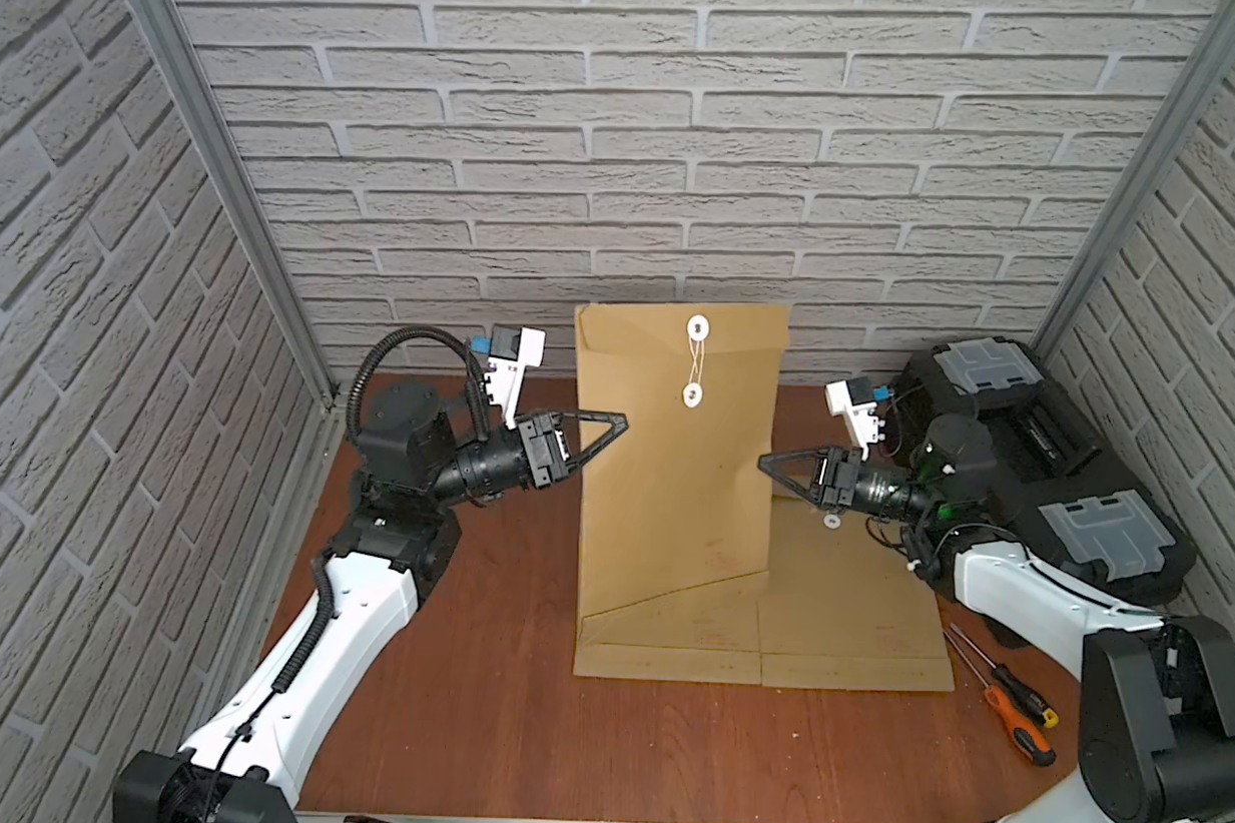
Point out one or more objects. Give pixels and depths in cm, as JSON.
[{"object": "black yellow handled screwdriver", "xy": [1003, 673], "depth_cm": 91.0}, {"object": "orange handled screwdriver", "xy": [1038, 751], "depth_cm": 84.1}]
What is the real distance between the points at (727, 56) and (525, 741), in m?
0.849
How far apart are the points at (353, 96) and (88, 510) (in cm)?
56.3
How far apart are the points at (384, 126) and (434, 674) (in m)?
0.698
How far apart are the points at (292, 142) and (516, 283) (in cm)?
34.2
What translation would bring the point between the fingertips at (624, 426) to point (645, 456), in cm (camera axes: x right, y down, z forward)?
2.0, 2.8, 0.5
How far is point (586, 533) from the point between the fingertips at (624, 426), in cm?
10.8
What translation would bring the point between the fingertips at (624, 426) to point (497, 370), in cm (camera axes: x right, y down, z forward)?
-11.2, -4.7, -3.3
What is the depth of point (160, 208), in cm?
83.7
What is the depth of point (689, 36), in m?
0.840
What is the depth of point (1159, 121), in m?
0.902
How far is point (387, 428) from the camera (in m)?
0.550
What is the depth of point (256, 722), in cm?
44.1
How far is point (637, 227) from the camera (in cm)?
104.3
